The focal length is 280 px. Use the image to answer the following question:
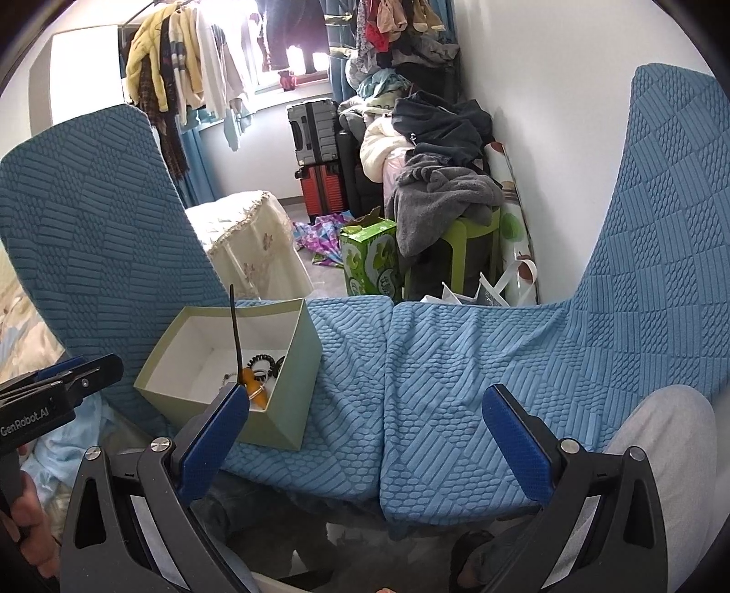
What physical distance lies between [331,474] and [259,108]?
2.389 metres

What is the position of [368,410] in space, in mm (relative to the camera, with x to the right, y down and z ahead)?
(7, 142, 358)

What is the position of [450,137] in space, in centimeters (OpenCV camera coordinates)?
(30.1, -57.2, 81.0)

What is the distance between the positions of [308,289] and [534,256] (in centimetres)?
82.3

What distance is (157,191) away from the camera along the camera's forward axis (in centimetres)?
37.7

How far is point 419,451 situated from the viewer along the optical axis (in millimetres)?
304

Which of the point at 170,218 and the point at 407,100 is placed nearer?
the point at 170,218

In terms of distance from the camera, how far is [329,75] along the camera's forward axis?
1511mm

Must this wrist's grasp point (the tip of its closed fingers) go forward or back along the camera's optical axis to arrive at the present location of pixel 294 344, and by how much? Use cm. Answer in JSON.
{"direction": "forward", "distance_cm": 20.4}

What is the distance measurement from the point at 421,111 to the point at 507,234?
582mm

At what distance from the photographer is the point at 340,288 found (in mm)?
1290

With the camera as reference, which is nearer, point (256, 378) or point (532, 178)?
point (256, 378)

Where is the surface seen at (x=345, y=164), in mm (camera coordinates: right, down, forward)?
(-102, -799, 1470)

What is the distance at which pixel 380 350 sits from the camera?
0.435 meters

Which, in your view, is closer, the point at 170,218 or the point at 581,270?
the point at 170,218

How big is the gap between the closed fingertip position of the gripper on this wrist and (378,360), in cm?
29.9

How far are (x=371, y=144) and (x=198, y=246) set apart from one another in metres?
1.042

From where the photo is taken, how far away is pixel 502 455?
0.282 meters

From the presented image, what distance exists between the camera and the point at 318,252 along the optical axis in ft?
4.802

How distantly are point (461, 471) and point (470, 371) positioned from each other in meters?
0.147

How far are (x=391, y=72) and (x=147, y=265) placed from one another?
4.826ft

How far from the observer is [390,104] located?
45.83 inches

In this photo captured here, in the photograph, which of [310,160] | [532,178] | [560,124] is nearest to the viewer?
[560,124]

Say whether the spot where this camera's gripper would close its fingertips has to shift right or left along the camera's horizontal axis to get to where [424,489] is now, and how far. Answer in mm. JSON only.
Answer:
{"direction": "right", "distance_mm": 70}

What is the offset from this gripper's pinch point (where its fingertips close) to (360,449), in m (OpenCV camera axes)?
(-0.005, 0.144, 0.186)

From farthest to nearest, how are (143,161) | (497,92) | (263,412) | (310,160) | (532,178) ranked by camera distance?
1. (310,160)
2. (497,92)
3. (532,178)
4. (143,161)
5. (263,412)

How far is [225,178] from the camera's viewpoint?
2.216 metres
